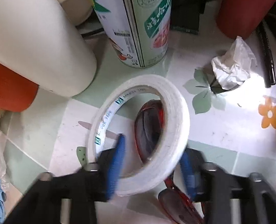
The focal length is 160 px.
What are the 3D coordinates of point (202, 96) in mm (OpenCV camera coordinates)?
(71, -16, 162)

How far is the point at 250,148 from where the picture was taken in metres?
0.14

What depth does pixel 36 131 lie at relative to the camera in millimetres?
181

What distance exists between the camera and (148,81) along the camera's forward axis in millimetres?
128

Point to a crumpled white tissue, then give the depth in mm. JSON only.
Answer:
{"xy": [233, 67], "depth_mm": 148}

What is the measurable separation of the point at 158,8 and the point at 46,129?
7.29 inches

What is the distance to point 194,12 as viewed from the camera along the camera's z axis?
170 millimetres

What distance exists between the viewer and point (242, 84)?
15.2cm

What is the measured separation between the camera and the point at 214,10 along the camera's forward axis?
0.18m

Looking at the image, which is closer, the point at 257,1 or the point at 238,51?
the point at 257,1

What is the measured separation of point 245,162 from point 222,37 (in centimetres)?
16.2

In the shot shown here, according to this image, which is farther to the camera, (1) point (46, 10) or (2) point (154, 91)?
(2) point (154, 91)

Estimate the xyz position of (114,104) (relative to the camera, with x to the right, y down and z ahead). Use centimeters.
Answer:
(-2.4, -0.7, 15.5)

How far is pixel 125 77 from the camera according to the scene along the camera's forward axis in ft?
0.58

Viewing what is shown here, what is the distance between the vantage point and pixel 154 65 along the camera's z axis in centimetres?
17.5

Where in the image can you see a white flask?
(21, 34)

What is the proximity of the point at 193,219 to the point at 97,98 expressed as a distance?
163 millimetres

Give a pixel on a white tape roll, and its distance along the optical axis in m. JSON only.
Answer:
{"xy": [172, 126], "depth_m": 0.099}

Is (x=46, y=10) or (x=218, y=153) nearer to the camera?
(x=46, y=10)

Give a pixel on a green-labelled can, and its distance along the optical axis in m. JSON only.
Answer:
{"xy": [136, 9], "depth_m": 0.084}

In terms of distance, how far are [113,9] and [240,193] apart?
132 millimetres
